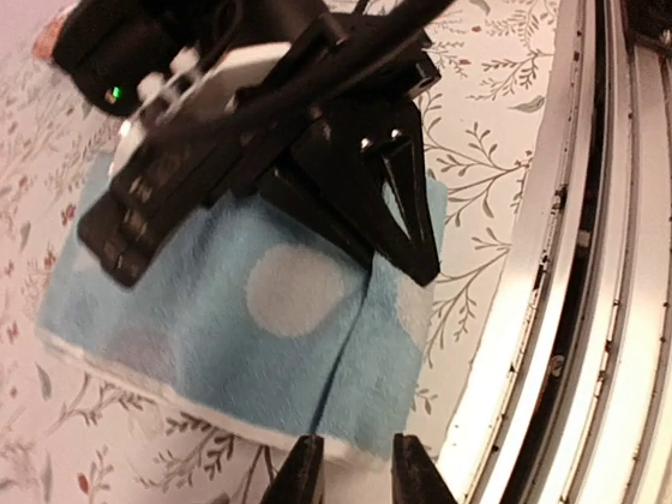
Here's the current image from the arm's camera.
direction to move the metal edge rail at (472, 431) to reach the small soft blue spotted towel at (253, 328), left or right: left
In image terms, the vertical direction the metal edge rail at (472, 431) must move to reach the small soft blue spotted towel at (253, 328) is up.
